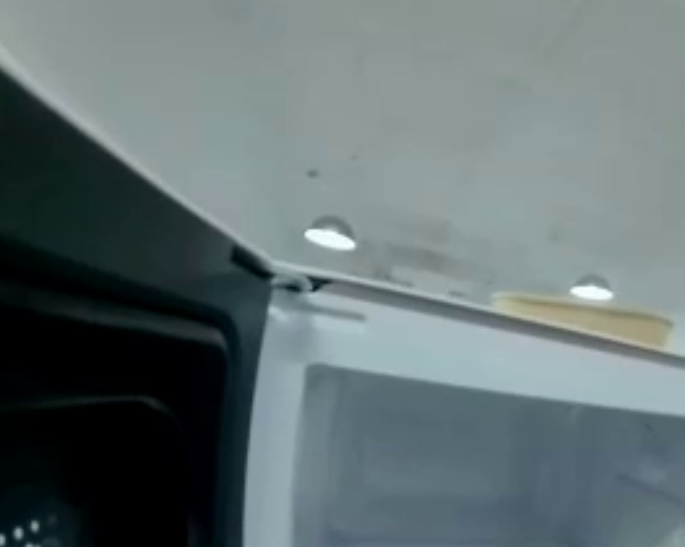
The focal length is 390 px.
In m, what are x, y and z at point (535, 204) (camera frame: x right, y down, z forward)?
(2.033, -0.852, 4.094)

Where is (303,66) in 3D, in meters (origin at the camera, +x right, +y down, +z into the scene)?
(-0.422, -1.709, 3.497)

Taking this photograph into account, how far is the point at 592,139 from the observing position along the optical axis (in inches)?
120.68

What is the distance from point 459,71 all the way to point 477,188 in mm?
1461

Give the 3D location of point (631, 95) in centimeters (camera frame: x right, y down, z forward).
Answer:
(204.7, -156.7, 250.4)

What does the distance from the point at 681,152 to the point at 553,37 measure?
158.6 centimetres

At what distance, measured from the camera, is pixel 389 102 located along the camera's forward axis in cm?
361.8

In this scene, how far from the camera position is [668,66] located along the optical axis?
2138 mm

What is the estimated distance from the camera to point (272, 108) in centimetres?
398.6

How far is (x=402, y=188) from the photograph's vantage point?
15.148 ft

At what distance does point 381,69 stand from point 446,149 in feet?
3.35

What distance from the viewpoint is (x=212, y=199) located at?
181.99 inches

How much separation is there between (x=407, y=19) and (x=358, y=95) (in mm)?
887

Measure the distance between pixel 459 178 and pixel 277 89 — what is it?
76.66 inches

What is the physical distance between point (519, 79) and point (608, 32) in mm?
802

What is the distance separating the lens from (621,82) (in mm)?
2477

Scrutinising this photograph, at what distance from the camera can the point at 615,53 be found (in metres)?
2.31

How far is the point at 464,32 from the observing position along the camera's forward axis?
9.104 ft
